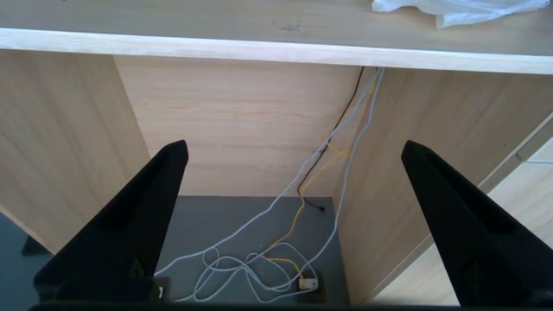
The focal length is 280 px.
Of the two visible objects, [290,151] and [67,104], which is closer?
[67,104]

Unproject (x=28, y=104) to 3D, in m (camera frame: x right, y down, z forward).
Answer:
(-0.444, -0.105, 0.514)

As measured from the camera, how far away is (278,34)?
10.10 inches

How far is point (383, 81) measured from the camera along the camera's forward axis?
0.80m

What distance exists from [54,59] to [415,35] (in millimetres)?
655

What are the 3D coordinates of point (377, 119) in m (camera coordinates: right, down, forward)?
(0.292, -0.128, 0.846)

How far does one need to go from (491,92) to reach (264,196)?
952mm

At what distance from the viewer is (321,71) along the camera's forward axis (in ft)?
2.76

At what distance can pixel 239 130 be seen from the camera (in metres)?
0.99

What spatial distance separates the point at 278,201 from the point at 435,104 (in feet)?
2.64

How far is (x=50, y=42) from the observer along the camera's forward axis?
0.24 metres

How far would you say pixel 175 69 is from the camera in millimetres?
819

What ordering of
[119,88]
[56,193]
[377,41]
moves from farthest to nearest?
[119,88] > [56,193] > [377,41]

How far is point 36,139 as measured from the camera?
1.754 ft

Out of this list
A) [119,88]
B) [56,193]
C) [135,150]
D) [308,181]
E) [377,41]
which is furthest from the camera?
[308,181]

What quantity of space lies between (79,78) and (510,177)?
2.772ft

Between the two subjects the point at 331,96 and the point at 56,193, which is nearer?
the point at 56,193

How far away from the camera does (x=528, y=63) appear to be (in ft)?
0.87

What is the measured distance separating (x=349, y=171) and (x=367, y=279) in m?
0.37

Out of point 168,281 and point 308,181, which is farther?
point 308,181

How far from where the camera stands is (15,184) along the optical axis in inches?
19.45

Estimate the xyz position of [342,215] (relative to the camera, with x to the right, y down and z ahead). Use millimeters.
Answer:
(258, 207, 1143)

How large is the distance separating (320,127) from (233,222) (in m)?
0.53
